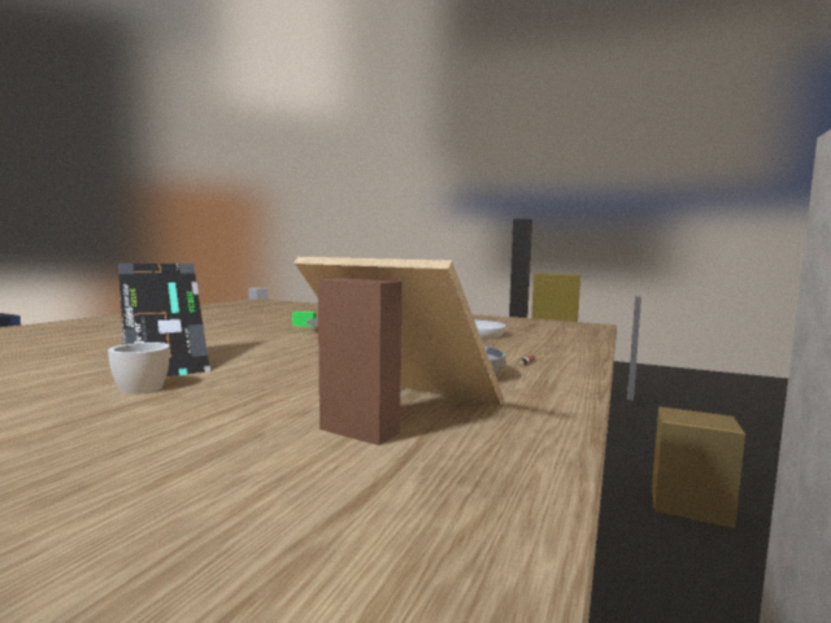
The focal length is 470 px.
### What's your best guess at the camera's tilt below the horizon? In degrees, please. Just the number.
7

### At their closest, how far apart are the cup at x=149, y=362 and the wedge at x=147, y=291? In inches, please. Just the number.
1.0

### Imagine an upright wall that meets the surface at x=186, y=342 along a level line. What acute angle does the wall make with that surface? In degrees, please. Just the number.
38

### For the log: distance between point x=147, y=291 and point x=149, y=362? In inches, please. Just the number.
6.7

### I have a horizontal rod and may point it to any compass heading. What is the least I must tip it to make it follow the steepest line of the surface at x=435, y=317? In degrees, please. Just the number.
48

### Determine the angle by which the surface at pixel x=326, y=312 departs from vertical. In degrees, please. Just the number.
0

